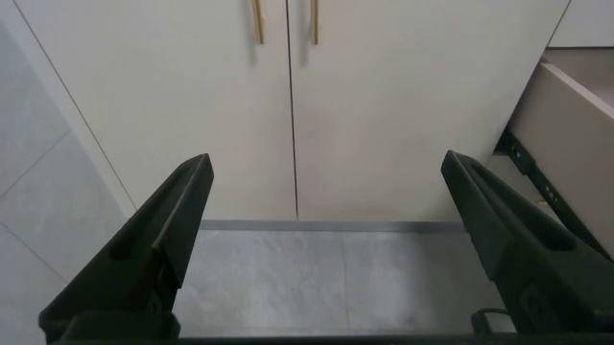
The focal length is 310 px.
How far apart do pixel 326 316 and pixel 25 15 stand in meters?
0.827

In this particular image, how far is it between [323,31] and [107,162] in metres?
0.554

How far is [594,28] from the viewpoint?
0.468 meters

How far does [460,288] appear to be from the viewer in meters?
0.796

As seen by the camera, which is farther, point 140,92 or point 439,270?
point 439,270

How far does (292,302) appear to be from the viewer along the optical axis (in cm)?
78.3

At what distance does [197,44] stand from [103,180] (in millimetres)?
436

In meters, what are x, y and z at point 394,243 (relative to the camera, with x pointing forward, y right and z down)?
(0.890, 0.257, 0.198)

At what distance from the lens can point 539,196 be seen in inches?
21.85

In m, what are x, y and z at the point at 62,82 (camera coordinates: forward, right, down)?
(0.556, -0.446, -0.170)

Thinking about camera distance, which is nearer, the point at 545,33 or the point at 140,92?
the point at 545,33

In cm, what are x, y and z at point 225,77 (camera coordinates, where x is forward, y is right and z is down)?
(54.0, -14.0, -17.3)

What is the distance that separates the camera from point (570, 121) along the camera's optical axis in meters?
0.480

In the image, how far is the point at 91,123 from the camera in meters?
0.616

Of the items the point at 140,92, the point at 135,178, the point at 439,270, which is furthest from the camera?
the point at 439,270

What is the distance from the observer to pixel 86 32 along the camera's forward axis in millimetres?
490

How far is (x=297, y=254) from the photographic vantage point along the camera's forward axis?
0.873m

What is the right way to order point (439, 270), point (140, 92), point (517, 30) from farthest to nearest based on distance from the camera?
point (439, 270), point (140, 92), point (517, 30)

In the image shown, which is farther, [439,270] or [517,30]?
[439,270]

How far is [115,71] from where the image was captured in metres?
0.537

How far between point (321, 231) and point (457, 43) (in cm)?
60.6

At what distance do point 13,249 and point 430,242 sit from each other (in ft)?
3.098

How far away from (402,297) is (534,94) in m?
0.544
